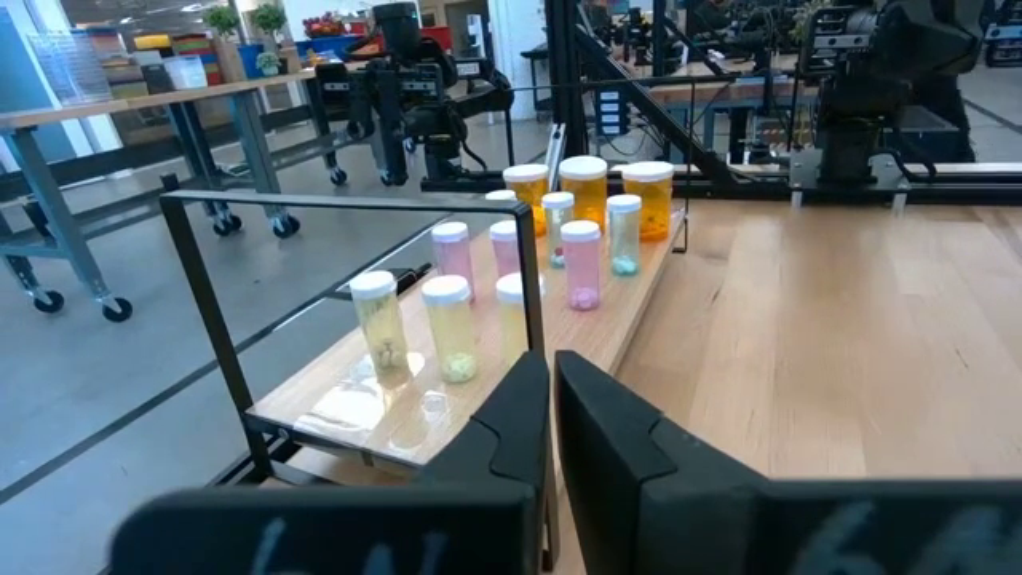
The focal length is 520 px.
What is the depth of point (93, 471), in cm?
127.4
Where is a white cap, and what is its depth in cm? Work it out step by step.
Location: (374, 285)
Edges: (350, 290), (394, 279)
Size in the image = sqrt((394 - 350)^2 + (290 - 279)^2) = 45 px
Real size: about 2.6 cm
Depth = focal length * real size / size in the image = 520 * 2.6 / 45 = 30.0 cm
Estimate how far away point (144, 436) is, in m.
1.380
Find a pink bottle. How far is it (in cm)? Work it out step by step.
Location: (580, 232)
Edges: (580, 221), (580, 310)
Size in the image = 310 - 221 = 89 px
Real size: about 6.6 cm
Depth = focal length * real size / size in the image = 520 * 6.6 / 89 = 38.6 cm
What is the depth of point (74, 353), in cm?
190.7
